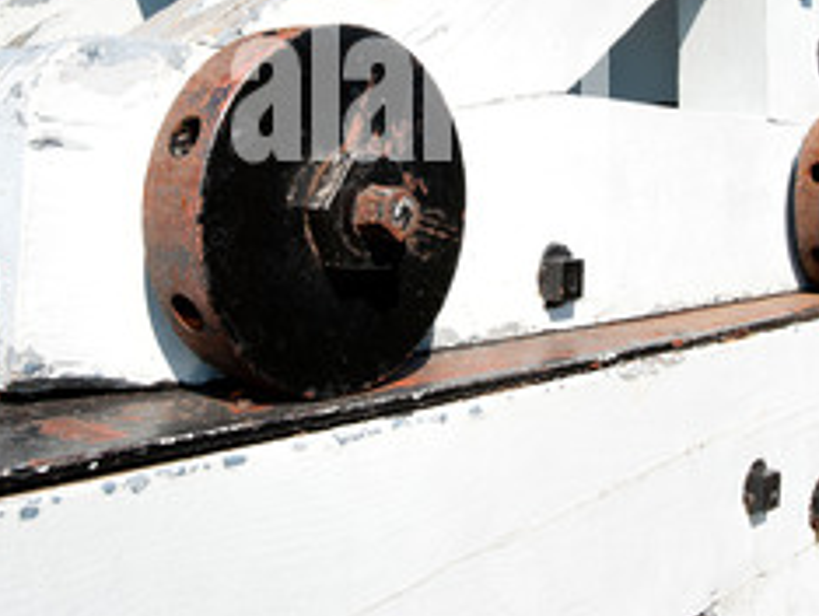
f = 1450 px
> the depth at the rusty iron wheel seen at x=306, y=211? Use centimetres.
The rusty iron wheel seen at x=306, y=211 sits about 152.7 centimetres away.
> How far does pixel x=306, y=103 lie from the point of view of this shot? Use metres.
Pixel x=306, y=103 sits about 1.542 metres away.
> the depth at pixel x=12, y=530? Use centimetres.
Around 125.3 centimetres.
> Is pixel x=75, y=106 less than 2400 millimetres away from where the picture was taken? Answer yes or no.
yes
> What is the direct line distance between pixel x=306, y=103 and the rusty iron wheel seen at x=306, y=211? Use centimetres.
Roughly 11.5 centimetres in a straight line.
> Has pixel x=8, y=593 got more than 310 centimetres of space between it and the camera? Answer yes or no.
no
